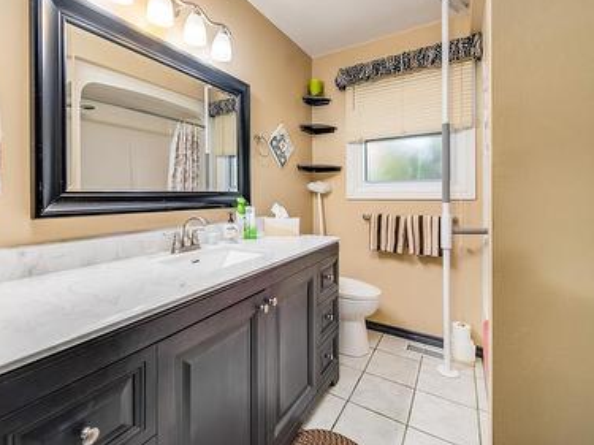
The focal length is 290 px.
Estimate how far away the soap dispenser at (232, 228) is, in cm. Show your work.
Edge pixels: (232, 211), (232, 242)
Actual span ≈ 17.2 cm
Span in pixels = 242 - 211 = 31 px
Depth = focal length · actual span / span in pixels = 290 · 17.2 / 31 = 160.9 cm
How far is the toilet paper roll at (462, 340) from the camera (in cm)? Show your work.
Edge pixels: (464, 322), (463, 363)
Actual span ≈ 26.3 cm
Span in pixels = √((464 - 463)² + (363 - 322)²) = 41 px
Depth = focal length · actual span / span in pixels = 290 · 26.3 / 41 = 186.0 cm
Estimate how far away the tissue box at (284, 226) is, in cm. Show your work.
Edge pixels: (263, 226), (300, 227)
Actual span ≈ 22.6 cm
Span in pixels = √((300 - 263)² + (227 - 226)²) = 37 px
Depth = focal length · actual span / span in pixels = 290 · 22.6 / 37 = 177.1 cm
